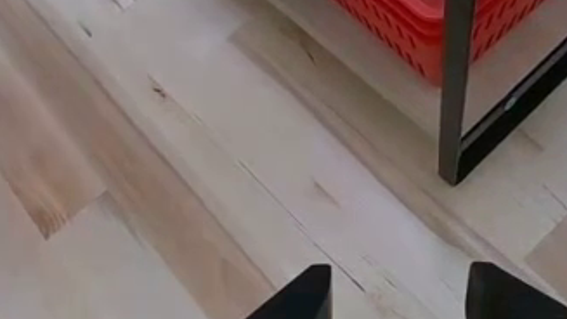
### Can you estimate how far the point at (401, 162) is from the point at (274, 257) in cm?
8.4 cm.

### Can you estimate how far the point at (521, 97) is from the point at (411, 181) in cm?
6.9 cm.

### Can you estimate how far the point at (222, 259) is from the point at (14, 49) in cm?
21.9 cm.

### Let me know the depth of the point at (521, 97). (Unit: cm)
27.0 cm.

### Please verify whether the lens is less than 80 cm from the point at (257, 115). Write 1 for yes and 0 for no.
1

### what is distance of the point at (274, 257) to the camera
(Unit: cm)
29.5 cm.

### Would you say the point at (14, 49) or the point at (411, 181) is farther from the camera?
The point at (14, 49).

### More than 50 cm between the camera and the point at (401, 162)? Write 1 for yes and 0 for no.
0

